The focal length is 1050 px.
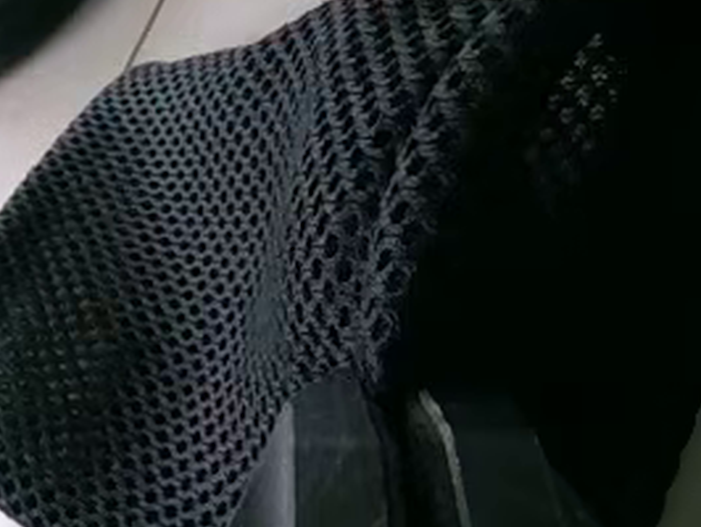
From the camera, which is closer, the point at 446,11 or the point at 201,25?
the point at 446,11

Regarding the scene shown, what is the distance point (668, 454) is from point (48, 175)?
126 millimetres

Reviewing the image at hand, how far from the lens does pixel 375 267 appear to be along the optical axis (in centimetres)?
9.5

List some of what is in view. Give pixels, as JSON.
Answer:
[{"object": "black mesh drawstring pouch", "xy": [341, 238]}]

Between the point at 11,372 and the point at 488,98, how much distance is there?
100 mm

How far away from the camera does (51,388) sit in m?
0.156

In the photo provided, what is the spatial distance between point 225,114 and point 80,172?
36 mm

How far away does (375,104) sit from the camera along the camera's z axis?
0.372ft

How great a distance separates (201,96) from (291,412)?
0.335 feet

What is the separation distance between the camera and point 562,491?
3.05 inches

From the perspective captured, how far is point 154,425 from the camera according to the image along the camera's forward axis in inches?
5.43

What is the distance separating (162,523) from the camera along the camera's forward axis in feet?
0.424

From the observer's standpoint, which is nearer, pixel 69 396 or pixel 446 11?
pixel 446 11

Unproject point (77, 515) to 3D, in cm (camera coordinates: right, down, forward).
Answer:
(-3.8, 3.5, 14.0)

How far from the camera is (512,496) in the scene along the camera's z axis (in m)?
0.073

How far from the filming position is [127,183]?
174mm

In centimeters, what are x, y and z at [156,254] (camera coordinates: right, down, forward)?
(-3.0, -0.1, 15.8)
